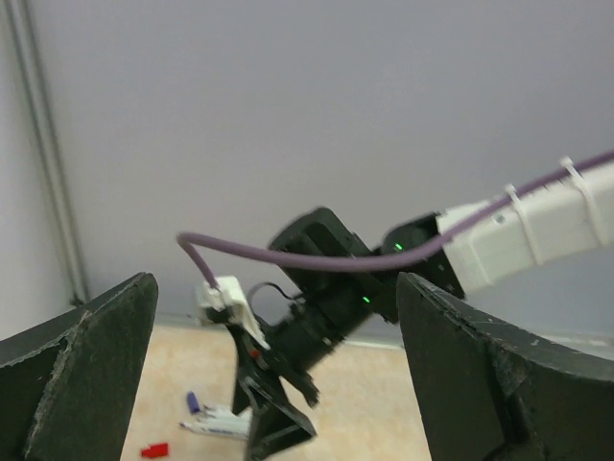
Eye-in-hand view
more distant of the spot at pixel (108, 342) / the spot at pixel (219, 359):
The spot at pixel (219, 359).
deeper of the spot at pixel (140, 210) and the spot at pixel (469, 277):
The spot at pixel (140, 210).
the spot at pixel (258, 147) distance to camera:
24.6 inches.
